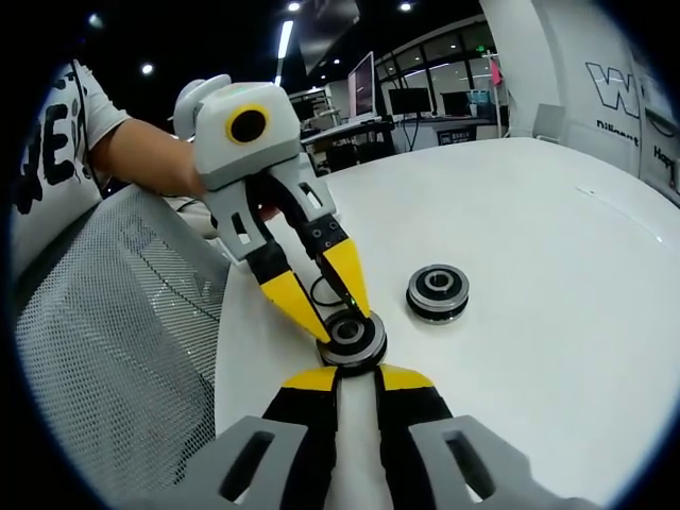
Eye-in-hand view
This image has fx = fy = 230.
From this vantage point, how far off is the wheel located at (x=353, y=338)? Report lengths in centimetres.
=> The wheel located at (x=353, y=338) sits about 12.3 cm away.
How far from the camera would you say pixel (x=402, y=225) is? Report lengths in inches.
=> The depth is 10.0 in.
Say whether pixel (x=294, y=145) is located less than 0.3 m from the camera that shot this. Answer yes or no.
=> Yes.
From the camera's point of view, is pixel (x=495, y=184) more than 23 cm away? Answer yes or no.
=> Yes.
